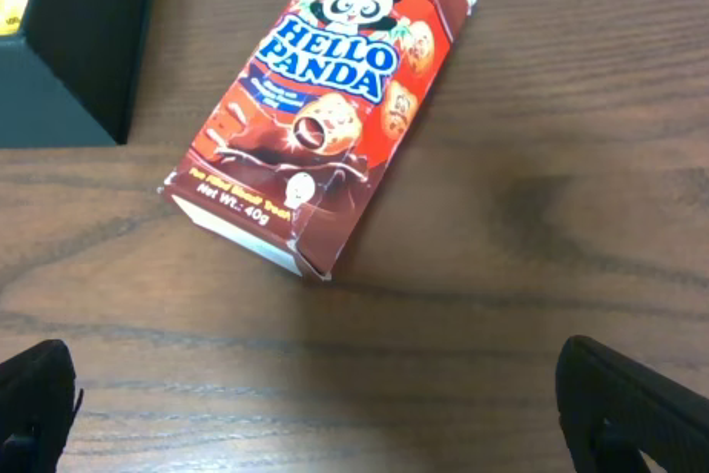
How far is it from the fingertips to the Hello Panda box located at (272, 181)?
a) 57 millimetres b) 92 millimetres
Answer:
b
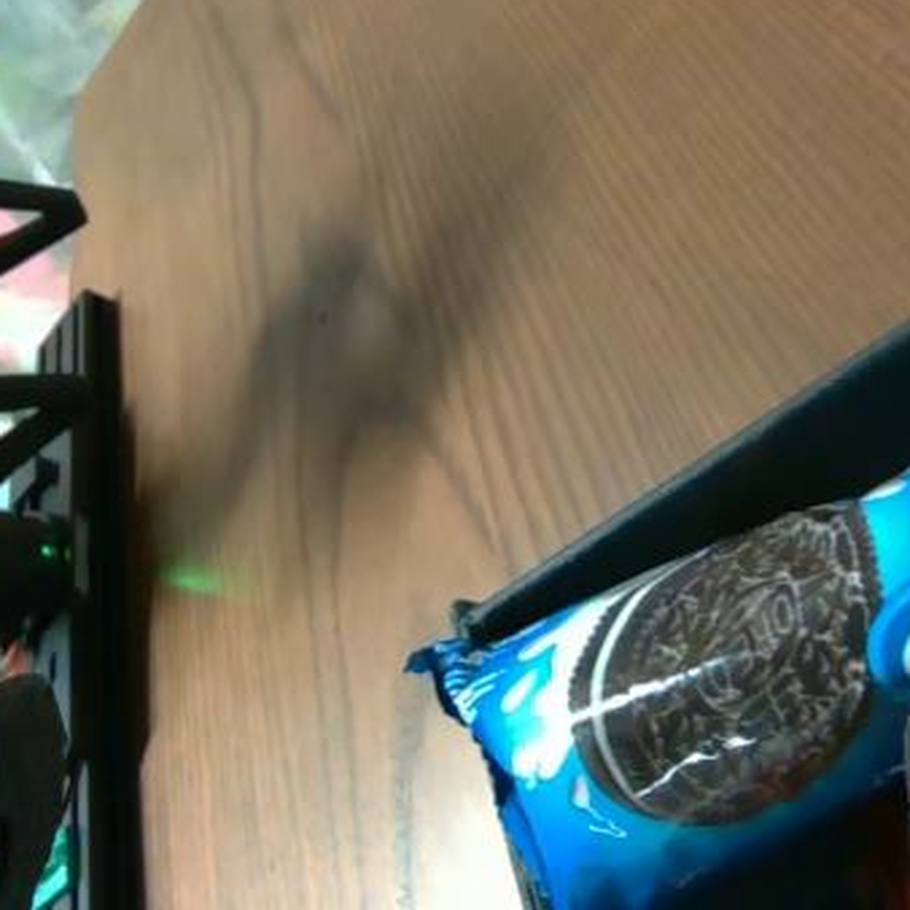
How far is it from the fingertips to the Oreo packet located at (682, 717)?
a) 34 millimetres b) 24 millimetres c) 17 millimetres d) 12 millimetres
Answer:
a
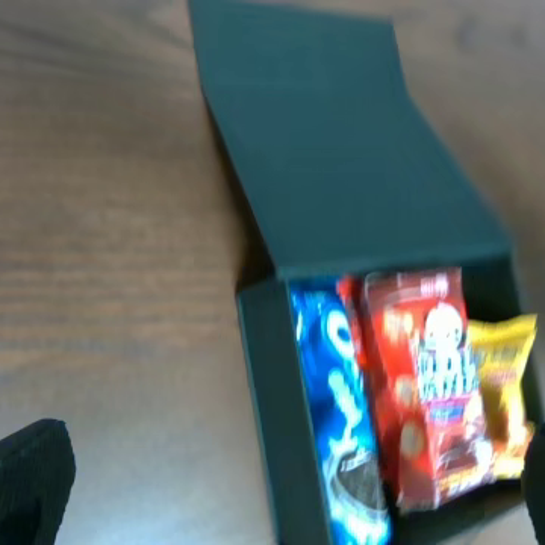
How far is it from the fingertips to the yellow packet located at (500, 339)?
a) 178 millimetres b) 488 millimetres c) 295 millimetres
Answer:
c
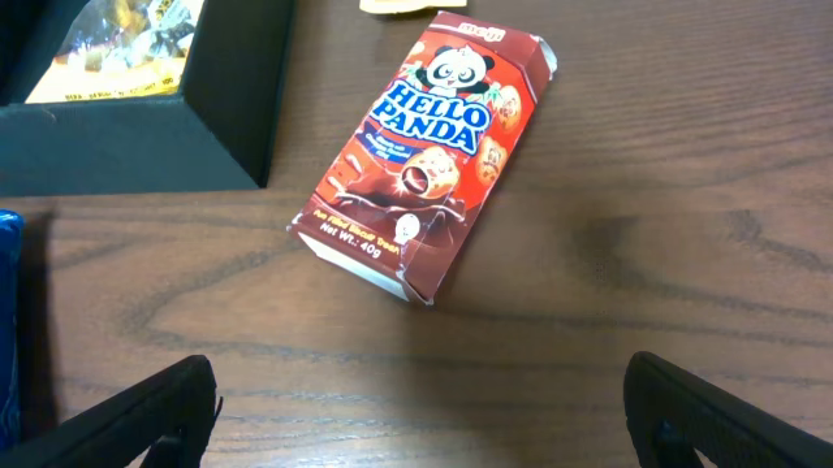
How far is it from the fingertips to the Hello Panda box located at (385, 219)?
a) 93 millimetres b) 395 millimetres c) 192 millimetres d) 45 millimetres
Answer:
a
